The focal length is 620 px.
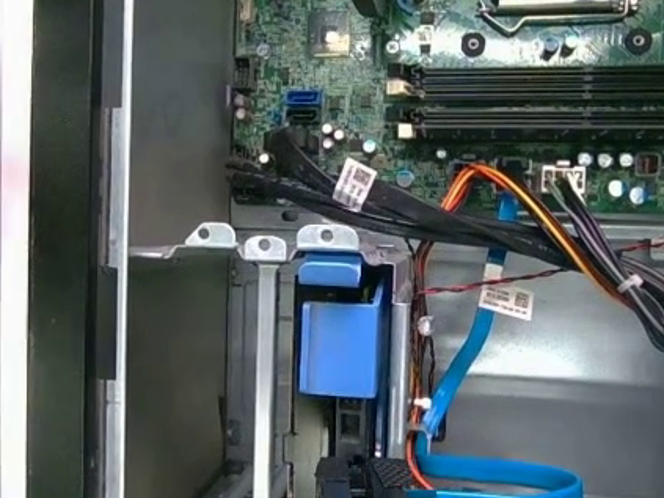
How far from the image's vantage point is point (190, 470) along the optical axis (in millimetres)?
278

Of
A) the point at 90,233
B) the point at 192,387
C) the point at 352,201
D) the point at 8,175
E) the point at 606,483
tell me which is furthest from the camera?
the point at 8,175

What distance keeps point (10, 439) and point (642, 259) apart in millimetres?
371

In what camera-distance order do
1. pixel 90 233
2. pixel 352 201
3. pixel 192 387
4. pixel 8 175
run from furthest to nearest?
1. pixel 8 175
2. pixel 192 387
3. pixel 352 201
4. pixel 90 233

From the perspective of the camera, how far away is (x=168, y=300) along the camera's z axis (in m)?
0.251

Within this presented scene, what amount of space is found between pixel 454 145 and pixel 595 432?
16.1 centimetres

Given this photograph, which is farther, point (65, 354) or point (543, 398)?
point (543, 398)

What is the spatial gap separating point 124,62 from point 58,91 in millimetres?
20

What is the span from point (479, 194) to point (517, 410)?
11.5cm

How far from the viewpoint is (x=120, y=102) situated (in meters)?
0.173

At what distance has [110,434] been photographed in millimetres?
176

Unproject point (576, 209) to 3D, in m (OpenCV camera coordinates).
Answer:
(0.100, -0.016, 0.255)

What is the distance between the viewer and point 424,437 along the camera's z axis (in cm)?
24.0

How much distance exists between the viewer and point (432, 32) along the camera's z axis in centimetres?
30.7

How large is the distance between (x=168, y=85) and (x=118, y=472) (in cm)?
14.0

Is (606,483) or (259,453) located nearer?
(259,453)

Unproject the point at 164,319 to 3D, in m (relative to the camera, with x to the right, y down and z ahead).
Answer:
(-0.067, 0.028, 0.247)

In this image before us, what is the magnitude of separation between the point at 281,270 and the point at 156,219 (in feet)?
0.218

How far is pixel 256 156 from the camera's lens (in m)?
0.320

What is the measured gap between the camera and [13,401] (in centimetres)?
37.3

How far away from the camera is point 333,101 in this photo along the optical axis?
0.313m

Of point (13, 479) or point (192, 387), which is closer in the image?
point (192, 387)

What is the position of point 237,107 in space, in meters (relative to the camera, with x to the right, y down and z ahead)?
(-0.048, -0.072, 0.317)
